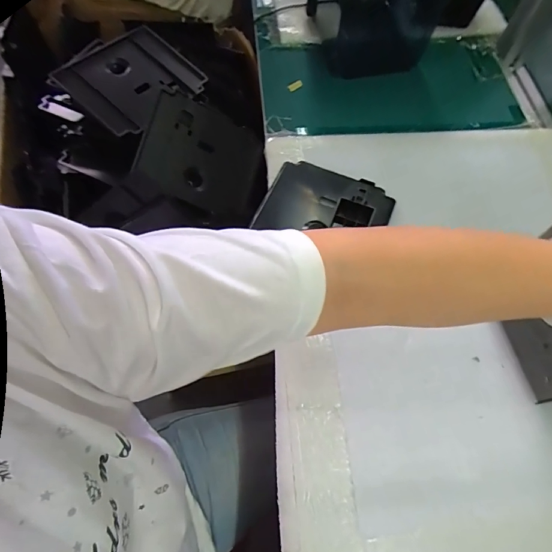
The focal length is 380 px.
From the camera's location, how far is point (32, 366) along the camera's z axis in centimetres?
18.5

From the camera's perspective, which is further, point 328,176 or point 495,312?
point 328,176

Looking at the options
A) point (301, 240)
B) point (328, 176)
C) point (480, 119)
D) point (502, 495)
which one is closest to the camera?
point (301, 240)

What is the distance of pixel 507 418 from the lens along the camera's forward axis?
0.384 metres

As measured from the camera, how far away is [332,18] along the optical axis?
681 mm

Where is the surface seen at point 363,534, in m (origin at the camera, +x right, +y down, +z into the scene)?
(0.077, 0.228, 0.336)

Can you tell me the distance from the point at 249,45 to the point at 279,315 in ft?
2.254

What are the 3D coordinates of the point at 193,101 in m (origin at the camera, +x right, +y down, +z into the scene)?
(-0.112, -0.236, 0.516)

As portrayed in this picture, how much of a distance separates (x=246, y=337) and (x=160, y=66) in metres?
0.477

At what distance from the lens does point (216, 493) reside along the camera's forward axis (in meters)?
0.536

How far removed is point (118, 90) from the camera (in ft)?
1.652

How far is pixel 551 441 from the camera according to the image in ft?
1.222

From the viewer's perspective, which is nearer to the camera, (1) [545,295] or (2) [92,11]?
(1) [545,295]

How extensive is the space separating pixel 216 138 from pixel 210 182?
0.060m

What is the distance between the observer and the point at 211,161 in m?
0.521

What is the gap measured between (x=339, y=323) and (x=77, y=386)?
0.544ft

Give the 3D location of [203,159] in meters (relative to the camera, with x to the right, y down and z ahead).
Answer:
(-0.099, -0.158, 0.516)

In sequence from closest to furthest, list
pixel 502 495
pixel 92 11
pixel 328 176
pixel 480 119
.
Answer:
pixel 502 495 → pixel 328 176 → pixel 480 119 → pixel 92 11

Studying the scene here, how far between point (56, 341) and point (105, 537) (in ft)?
0.416

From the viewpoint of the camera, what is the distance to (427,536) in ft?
1.099

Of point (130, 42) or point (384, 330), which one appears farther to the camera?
point (130, 42)

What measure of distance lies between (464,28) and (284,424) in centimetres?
73.0

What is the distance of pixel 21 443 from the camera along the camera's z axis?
7.25 inches
